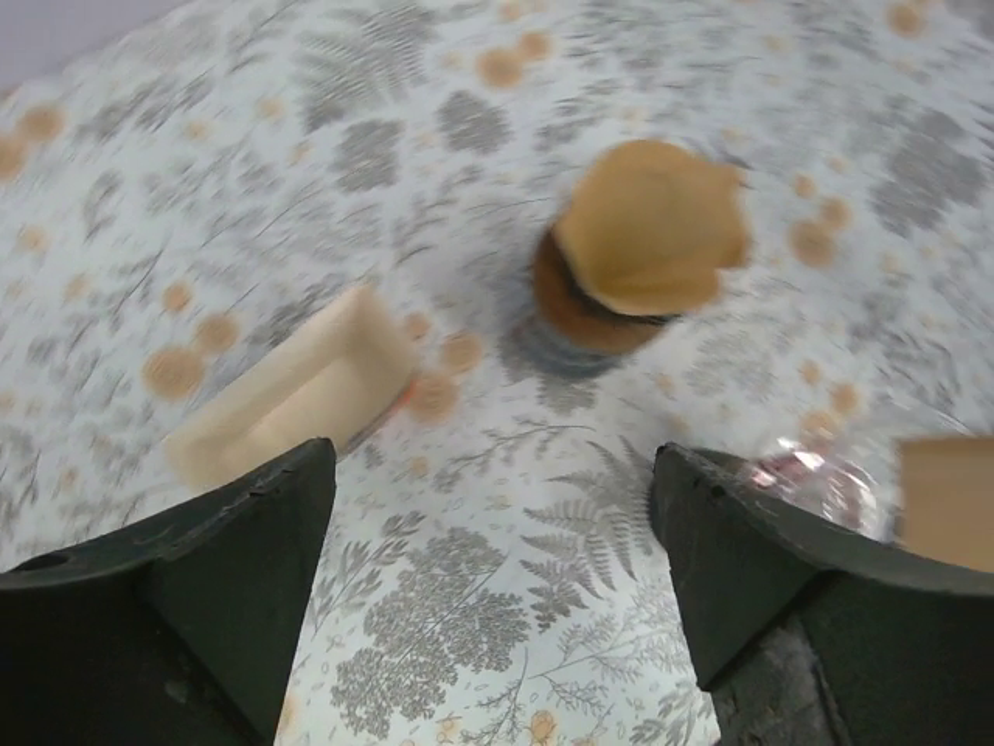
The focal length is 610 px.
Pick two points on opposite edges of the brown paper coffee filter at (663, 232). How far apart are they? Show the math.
Physical span: about 8.6 cm
Edge pixels: (580, 185), (724, 268)
Span in pixels = sqrt((724 - 580)^2 + (268 - 185)^2) = 166 px
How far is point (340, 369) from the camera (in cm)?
32.0
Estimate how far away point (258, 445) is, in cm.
31.0
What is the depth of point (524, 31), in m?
0.526
